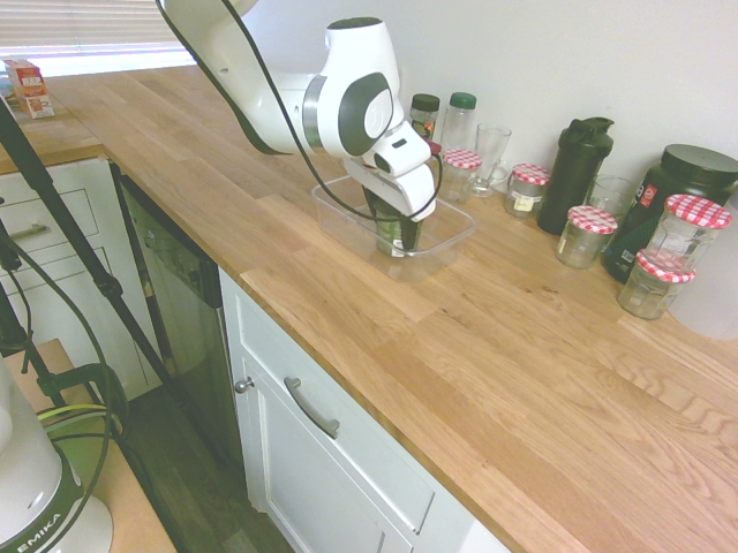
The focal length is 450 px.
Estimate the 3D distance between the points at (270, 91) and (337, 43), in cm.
9.4
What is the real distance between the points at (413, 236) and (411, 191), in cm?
13.6
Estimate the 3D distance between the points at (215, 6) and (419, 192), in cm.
33.8
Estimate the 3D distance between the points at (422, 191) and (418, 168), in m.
0.031
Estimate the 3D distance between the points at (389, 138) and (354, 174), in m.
0.147
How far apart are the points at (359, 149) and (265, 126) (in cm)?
11.6
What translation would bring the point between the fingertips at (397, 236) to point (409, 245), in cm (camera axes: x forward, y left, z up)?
-3.4, -1.9, -1.8
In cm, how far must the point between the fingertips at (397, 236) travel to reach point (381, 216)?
4.6
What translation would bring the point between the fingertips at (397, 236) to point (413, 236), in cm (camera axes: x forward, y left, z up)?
-4.7, -2.3, -0.4
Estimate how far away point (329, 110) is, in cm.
48.9
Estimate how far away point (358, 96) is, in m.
0.487
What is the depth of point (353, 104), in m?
0.486
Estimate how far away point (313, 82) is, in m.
0.504
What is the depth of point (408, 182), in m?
0.600
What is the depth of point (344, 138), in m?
0.499
